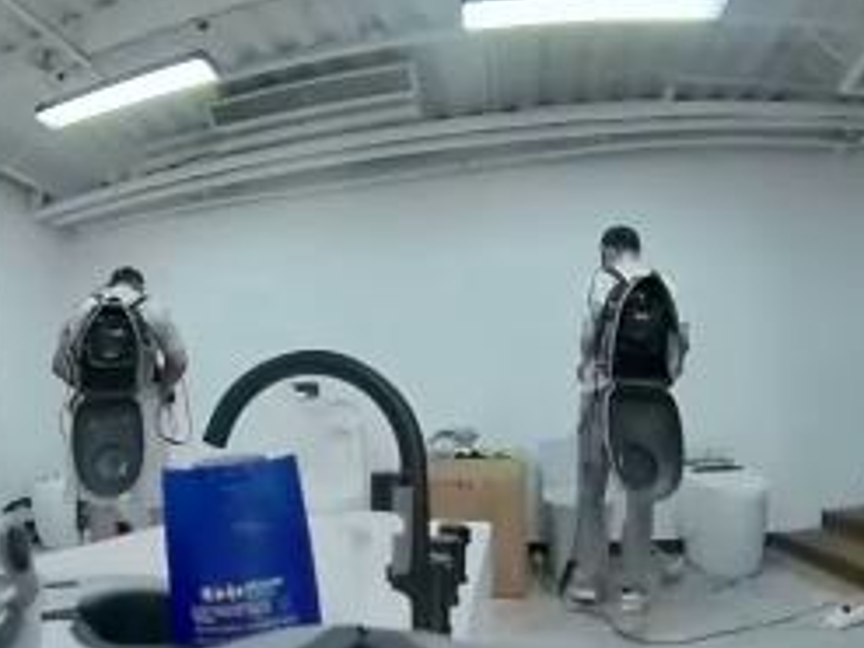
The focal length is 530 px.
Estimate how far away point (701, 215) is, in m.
2.866
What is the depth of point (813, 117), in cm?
235.4
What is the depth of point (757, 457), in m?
2.724
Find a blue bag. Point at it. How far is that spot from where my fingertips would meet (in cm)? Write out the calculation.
Where the fingertips would meet: pixel (337, 630), depth ≈ 10.7 cm
Blue bag: pixel (239, 544), depth ≈ 17.3 cm
Ahead = object depth − fingertip depth = 17.3 − 10.7 = 6.6 cm
Right of the fingertips ≈ -3.7 cm
Down from the fingertips ≈ 0.3 cm
Distance = √(ahead² + right² + down²) = √(6.6² + (-3.7)² + 0.3²) = 7.6 cm
